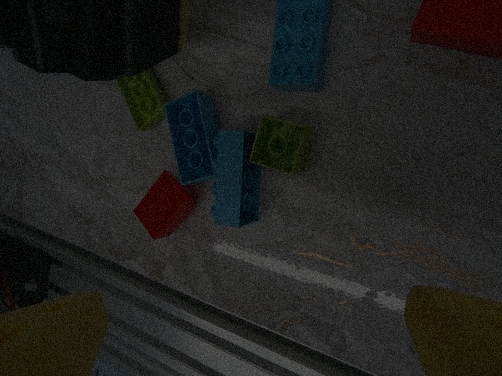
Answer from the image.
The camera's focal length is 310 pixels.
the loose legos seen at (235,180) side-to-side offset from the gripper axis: Left 0.011 meters
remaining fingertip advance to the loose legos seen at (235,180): 0.113 meters
